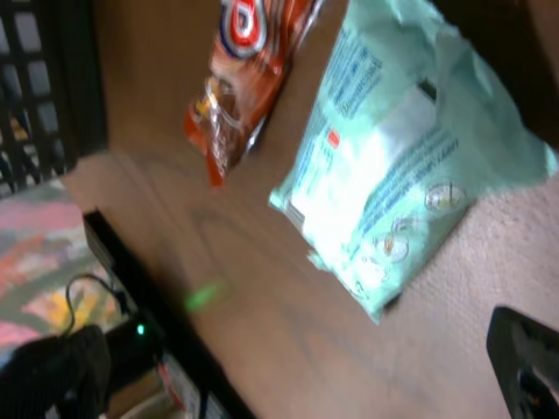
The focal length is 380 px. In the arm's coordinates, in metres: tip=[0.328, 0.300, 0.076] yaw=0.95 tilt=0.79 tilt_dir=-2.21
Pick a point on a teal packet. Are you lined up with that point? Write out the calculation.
Teal packet: at (419, 143)
Spot straight below the gripper: (410, 257)
Gap right in the picture ≈ 0.003 m
Gap up in the picture ≈ 0.044 m
Picture right, in the arm's axes = (cos(yaw), sin(yaw)) = (cos(0.95), sin(0.95)) = (0.582, 0.813)
Picture up, in the arm's axes = (-sin(yaw), cos(yaw)) = (-0.813, 0.582)
Move = gap right · picture right + gap up · picture up = 0.003 · (0.582, 0.813) + 0.044 · (-0.813, 0.582) = (-0.034, 0.028) m
Target = tip + move = (0.328, 0.300) + (-0.034, 0.028) = (0.294, 0.328) m
Length of the move = √((-0.034)² + 0.028²) = 0.044 m
Lined up (within 0.02 m)? 0.044 ≥ 0.02, so no
